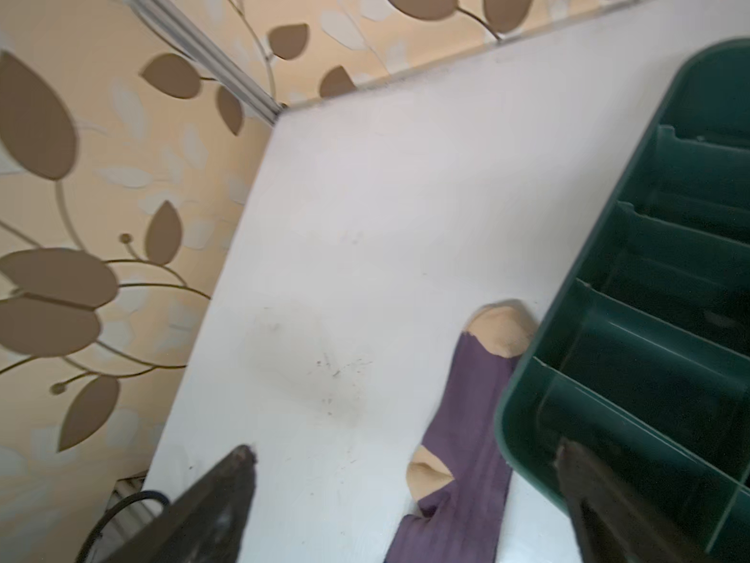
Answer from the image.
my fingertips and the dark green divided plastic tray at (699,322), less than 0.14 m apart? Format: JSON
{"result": false}
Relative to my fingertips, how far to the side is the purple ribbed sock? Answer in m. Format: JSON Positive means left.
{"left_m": -0.031}
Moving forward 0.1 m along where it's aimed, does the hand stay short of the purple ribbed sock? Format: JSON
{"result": false}
